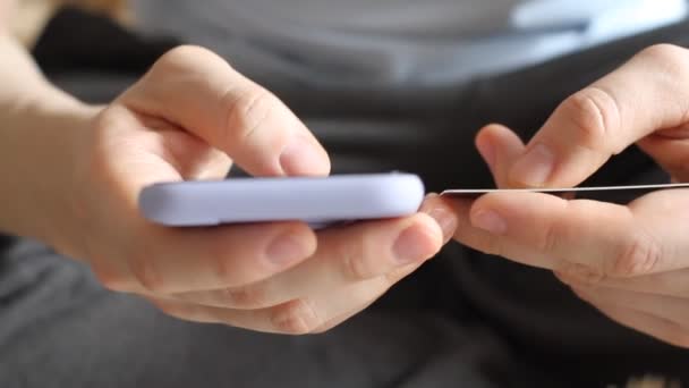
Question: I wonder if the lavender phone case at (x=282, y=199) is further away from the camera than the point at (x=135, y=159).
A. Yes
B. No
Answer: B

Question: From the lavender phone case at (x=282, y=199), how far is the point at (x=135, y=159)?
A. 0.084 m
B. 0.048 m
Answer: A

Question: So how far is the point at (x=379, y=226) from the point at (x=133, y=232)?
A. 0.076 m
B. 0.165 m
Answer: A

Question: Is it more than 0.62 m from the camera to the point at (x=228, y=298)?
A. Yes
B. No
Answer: B

